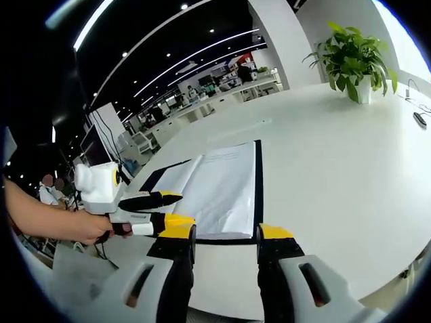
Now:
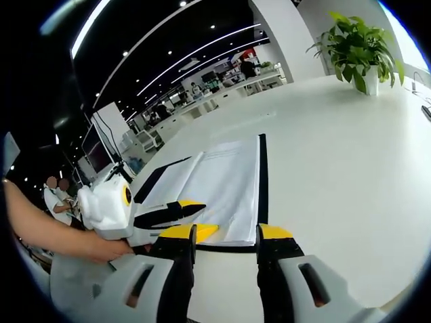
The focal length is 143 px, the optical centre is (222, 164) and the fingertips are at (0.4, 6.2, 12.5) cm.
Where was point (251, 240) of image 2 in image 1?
[248, 233]
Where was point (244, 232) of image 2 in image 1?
[241, 225]
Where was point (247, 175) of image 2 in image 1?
[243, 177]
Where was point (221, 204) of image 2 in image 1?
[220, 202]
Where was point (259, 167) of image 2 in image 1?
[255, 170]
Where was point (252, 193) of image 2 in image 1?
[248, 193]
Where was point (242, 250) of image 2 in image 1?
[239, 242]
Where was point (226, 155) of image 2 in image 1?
[224, 159]
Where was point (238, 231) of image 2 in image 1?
[236, 223]
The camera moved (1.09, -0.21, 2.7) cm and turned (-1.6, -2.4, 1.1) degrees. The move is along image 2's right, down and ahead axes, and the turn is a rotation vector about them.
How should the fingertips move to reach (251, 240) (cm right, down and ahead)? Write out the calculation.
Same point in image 1: (248, 233)
Lens distortion: too large to triangulate
Depth ≈ 16.2 cm
Right of the camera ≈ 3.6 cm
Down from the camera ≈ 9.8 cm
Offset = (right, down, depth) - fingertips = (3.6, 9.8, 16.2) - (0.4, 6.2, 12.5) = (3.2, 3.6, 3.7) cm
Between the fingers? no
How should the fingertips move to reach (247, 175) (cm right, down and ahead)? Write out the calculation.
Same point in image 1: (243, 177)
Lens distortion: small
Without the rotation = (243, 177) rotated by (1.6, 2.4, -1.1) degrees = (249, 173)
Shift in x = 249 - 247 = 2 px, too small to triangulate
Depth ≈ 27.1 cm
Right of the camera = (x - centre x) · depth / focal length = (247 - 222) · 27.1 / 143 = 4.7 cm
Down from the camera = (y - centre y) · depth / focal length = (175 - 164) · 27.1 / 143 = 2.1 cm
Offset = (right, down, depth) - fingertips = (4.7, 2.1, 27.1) - (0.4, 6.2, 12.5) = (4.3, -4.1, 14.6) cm
Between the fingers? no
